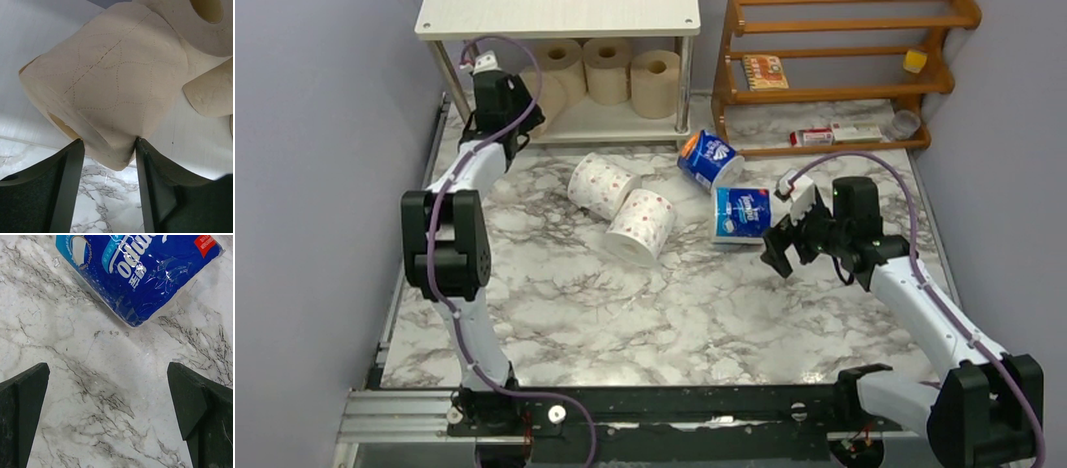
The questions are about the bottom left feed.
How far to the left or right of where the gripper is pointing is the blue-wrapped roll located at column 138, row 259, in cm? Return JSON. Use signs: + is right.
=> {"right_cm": 2.3}
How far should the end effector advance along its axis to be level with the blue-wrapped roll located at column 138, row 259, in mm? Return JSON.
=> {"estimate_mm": 65}
